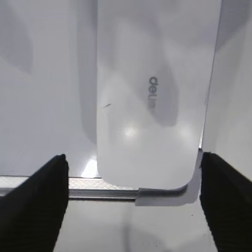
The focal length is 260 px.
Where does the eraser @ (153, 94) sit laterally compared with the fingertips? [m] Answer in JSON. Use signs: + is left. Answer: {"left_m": -0.012}
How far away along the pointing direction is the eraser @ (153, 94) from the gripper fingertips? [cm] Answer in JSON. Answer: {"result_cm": 4.1}
